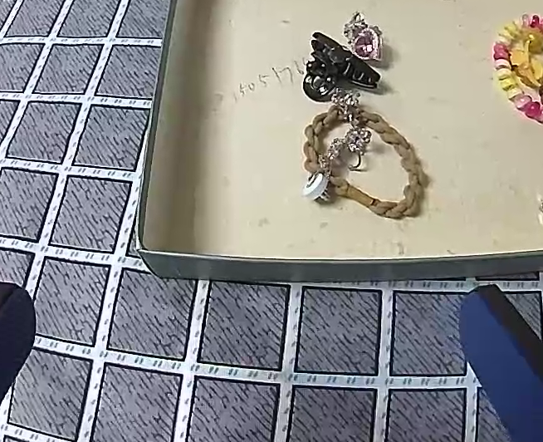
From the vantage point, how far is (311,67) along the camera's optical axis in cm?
24.5

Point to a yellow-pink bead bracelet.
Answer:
(536, 63)

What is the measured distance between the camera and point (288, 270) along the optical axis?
0.650ft

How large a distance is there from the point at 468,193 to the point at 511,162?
1.27 inches

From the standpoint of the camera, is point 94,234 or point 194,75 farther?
point 194,75

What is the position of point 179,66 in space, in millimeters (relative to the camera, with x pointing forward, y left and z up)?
(245, 46, 77)

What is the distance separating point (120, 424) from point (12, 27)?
243 millimetres

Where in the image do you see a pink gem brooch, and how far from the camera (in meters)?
[364, 38], 0.258 meters

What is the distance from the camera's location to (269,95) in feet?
0.826

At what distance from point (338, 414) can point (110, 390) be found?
93mm

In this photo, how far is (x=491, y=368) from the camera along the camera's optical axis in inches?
3.71

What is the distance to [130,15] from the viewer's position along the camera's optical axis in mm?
280

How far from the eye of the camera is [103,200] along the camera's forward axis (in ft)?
0.763

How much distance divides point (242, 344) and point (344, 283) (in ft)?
0.164

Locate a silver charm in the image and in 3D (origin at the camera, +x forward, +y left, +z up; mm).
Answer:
(359, 139), at (240, -42, 38)

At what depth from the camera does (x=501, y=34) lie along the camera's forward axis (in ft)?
0.866

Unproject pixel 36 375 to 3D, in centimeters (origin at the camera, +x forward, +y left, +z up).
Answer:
(19.9, 9.9, -7.0)

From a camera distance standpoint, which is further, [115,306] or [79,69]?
[79,69]

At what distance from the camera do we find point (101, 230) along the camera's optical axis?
0.744ft

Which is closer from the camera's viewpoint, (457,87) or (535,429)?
(535,429)

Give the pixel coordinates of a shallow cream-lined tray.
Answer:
(432, 258)
